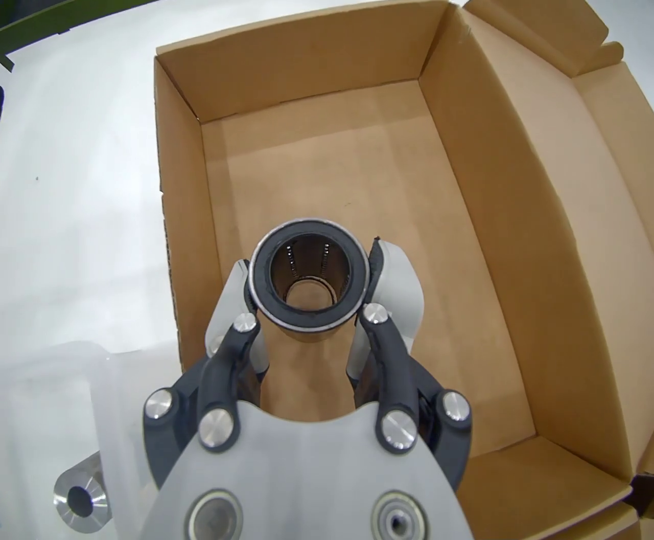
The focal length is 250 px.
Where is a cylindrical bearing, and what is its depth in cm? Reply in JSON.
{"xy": [310, 321], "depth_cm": 10.1}
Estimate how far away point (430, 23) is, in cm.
16.9
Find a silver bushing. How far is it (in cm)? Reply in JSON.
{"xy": [83, 497], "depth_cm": 11.7}
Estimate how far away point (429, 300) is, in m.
0.179
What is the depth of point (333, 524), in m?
0.043
